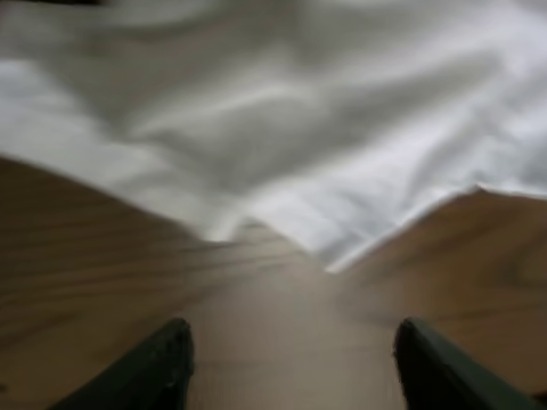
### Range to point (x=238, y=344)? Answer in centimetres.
About 20.0 centimetres

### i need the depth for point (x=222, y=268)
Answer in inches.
About 6.7 inches

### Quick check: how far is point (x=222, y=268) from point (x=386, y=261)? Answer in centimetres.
About 8.1 centimetres

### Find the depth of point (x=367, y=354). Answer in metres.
About 0.222 metres

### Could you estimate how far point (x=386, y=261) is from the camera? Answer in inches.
About 7.2 inches

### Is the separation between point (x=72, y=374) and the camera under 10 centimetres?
Nope

